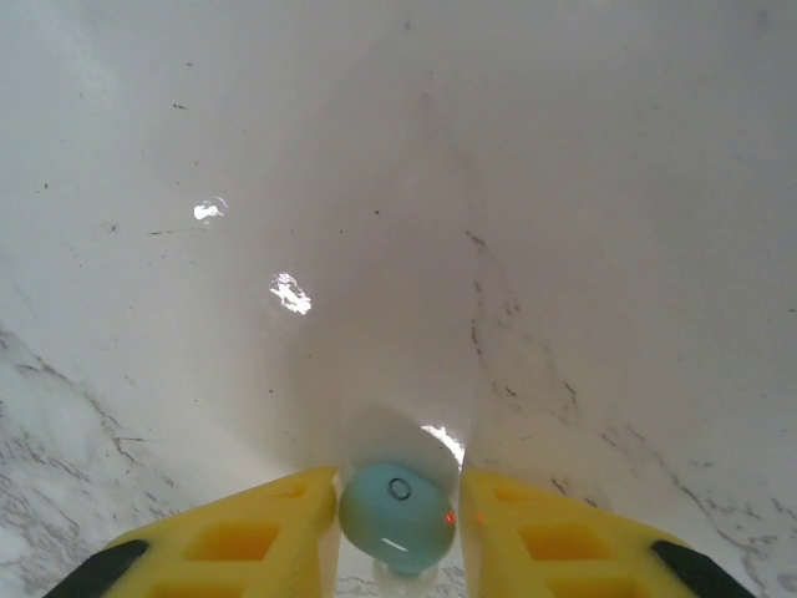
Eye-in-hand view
- How much jaw opening does the pale teal earbud near (396,517) require?
- 21 mm
- What's the distance from my viewpoint to the pale teal earbud near (396,517)?
- 84 mm
